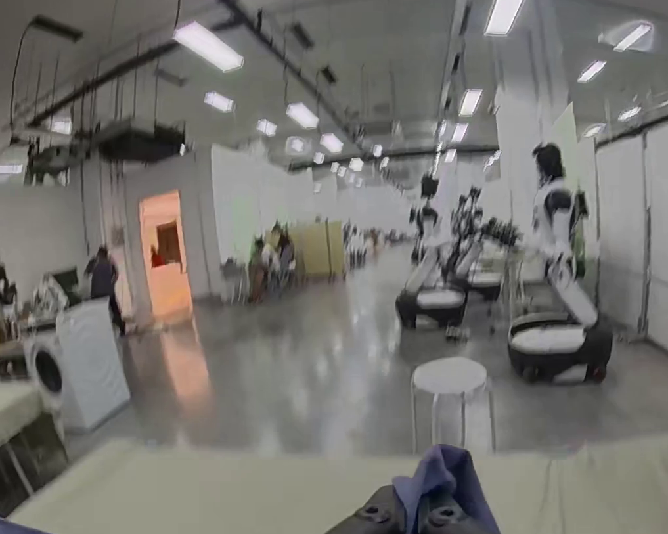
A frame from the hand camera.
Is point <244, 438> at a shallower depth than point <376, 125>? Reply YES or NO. YES
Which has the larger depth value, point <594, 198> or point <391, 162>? point <391, 162>
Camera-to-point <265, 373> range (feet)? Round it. ~10 ft
